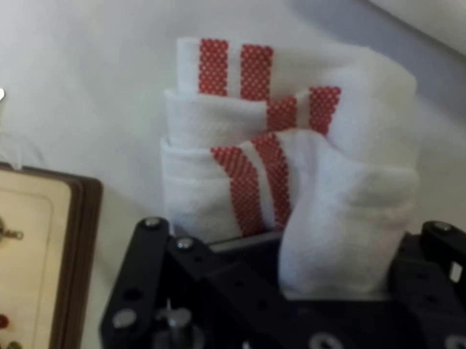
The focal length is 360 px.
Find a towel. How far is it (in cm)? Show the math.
Location: (354, 141)
Endpoints: (162, 161), (418, 178)
Apparent size = √((418 − 162)² + (178 − 161)²) = 257 px
Actual size ≈ 8.6 cm
Distance = focal length × actual size ÷ apparent size = 360 × 8.6 ÷ 257 = 12.0 cm
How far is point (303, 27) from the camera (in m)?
0.16
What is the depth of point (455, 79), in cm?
15.4
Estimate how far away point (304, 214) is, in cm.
11.5
